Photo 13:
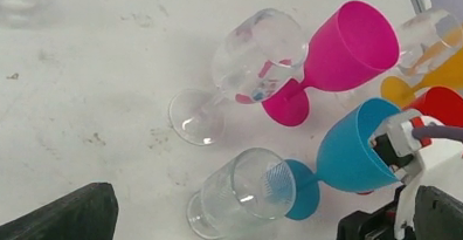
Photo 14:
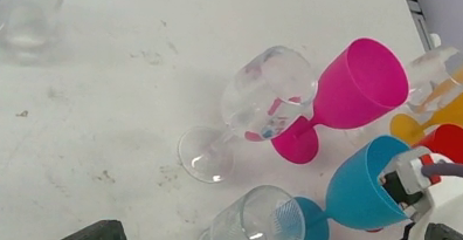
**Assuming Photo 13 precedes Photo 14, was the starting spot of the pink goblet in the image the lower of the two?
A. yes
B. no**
B

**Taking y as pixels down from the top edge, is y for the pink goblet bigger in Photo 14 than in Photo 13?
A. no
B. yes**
B

